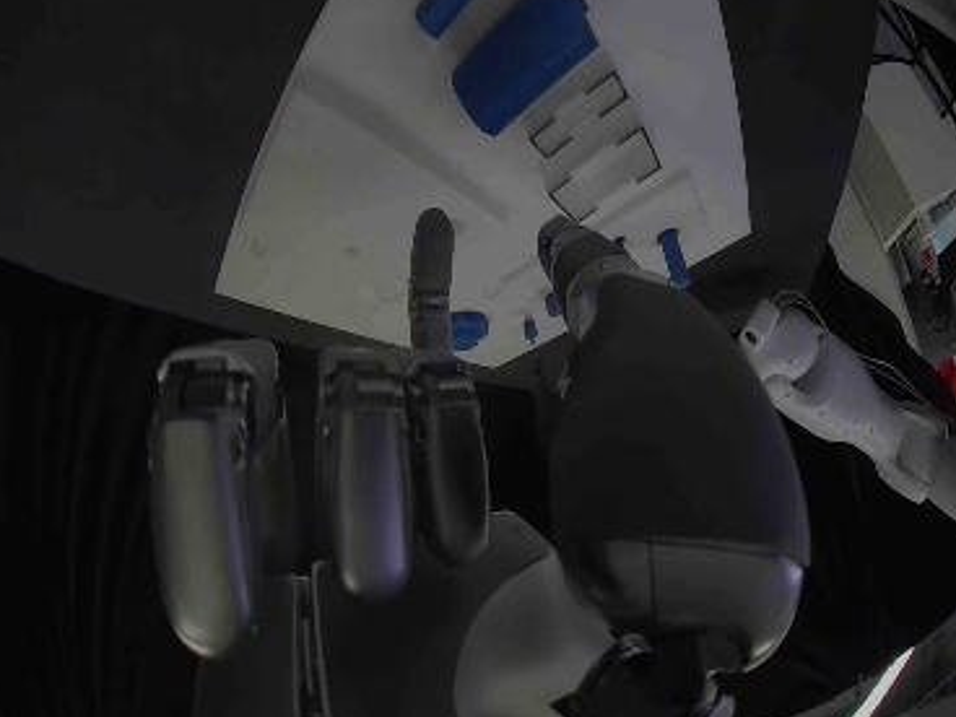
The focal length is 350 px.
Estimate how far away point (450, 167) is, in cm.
20.3
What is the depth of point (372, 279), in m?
0.277
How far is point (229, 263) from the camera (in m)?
0.231
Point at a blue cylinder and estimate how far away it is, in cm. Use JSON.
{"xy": [549, 29], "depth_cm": 11.6}
